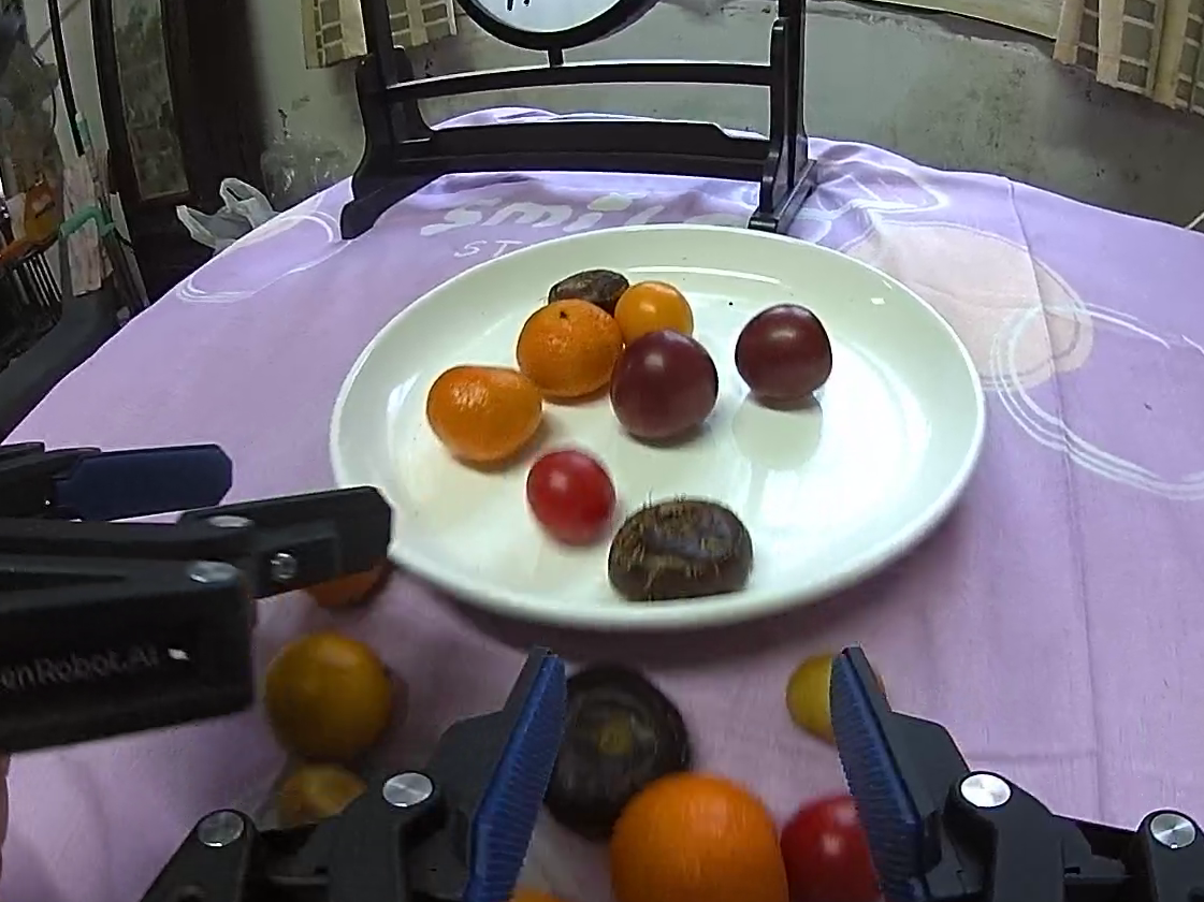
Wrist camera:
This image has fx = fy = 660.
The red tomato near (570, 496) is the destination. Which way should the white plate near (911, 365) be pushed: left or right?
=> left
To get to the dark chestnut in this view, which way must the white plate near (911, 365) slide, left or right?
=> left
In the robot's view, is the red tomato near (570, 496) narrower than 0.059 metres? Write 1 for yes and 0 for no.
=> 1
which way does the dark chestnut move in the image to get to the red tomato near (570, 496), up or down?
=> up
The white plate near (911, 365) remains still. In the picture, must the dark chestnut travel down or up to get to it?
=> up
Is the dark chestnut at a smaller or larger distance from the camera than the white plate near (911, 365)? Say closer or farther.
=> closer
